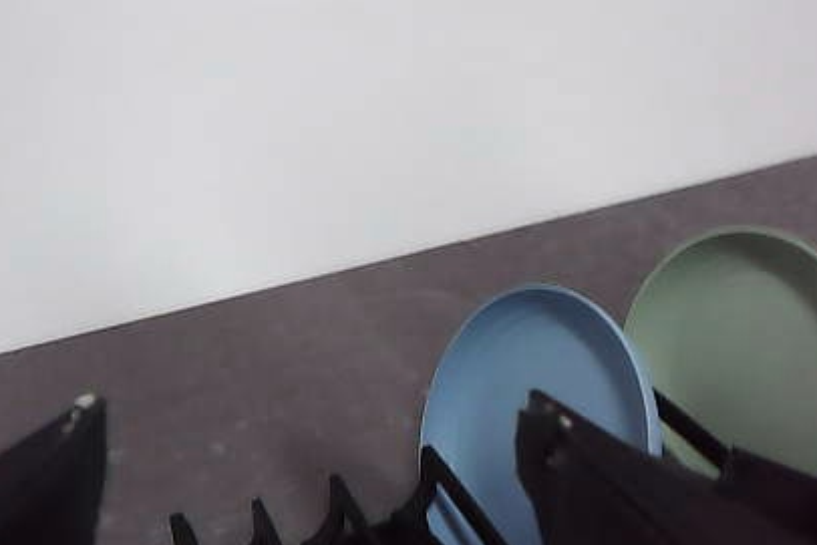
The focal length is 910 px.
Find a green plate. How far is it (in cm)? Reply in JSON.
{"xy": [749, 328], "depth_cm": 60.5}
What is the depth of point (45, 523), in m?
0.11
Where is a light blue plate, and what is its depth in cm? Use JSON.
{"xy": [544, 338], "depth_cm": 58.2}
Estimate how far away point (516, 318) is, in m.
0.60
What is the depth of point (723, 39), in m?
1.00
